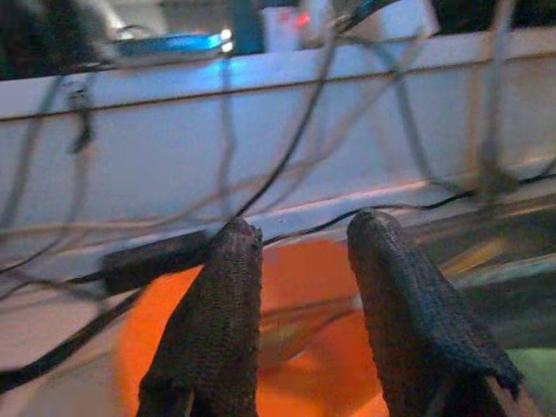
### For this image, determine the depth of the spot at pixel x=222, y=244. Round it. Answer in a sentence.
The spot at pixel x=222, y=244 is at a depth of 0.08 m.

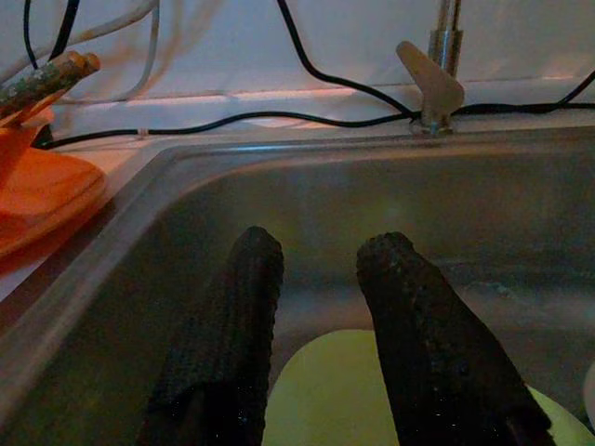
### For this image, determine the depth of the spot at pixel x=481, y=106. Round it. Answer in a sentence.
The spot at pixel x=481, y=106 is at a depth of 0.39 m.

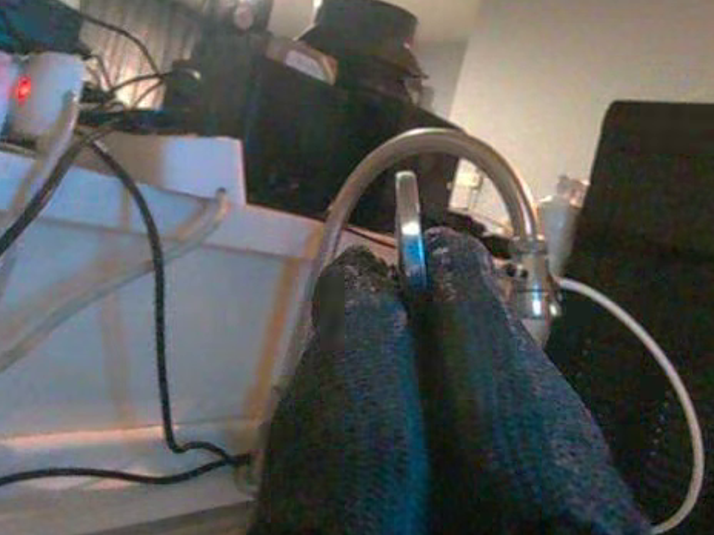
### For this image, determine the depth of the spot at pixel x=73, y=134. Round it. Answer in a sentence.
The spot at pixel x=73, y=134 is at a depth of 0.42 m.

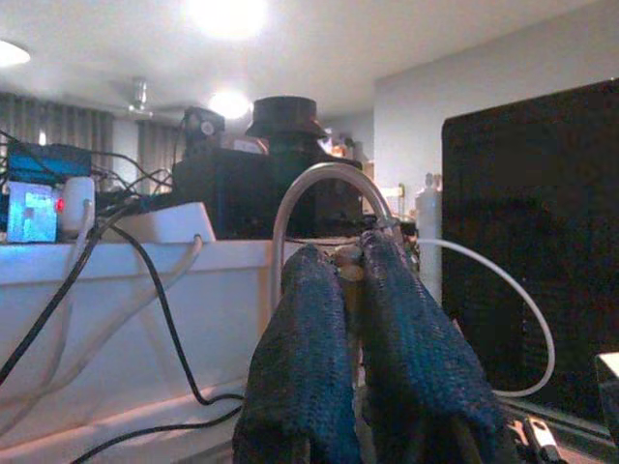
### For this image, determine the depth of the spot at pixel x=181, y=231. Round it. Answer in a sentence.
The spot at pixel x=181, y=231 is at a depth of 0.45 m.

